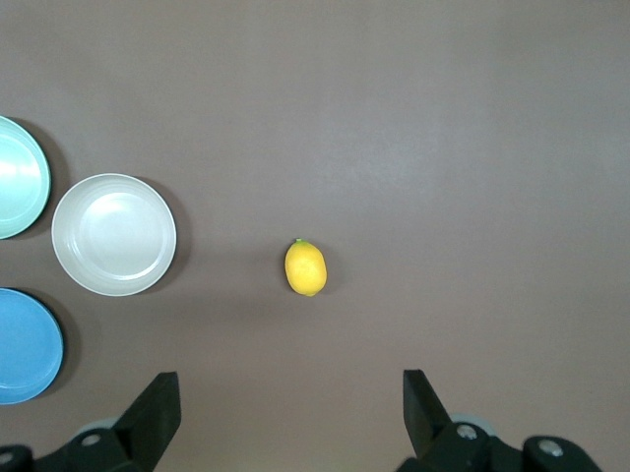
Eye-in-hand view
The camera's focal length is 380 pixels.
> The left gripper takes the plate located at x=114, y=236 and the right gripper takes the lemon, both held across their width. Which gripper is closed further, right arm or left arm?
Right arm.
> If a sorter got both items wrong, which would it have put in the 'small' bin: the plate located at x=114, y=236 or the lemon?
The plate.
